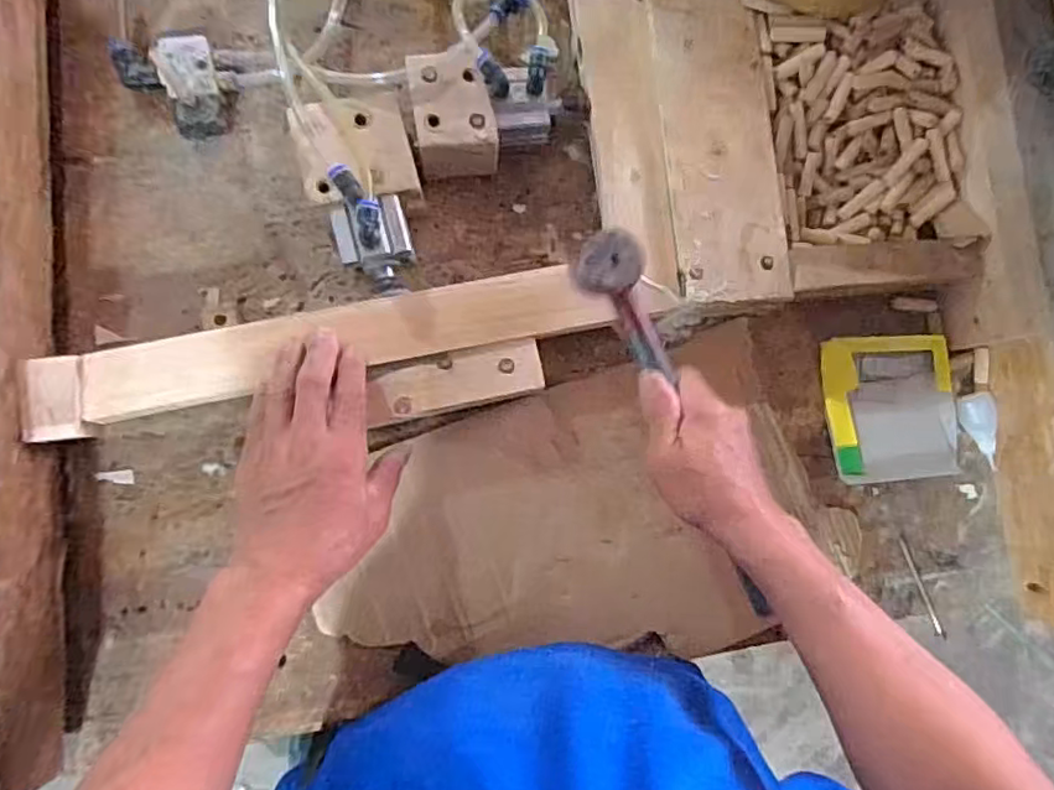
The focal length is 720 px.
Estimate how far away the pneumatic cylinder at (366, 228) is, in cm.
54.7
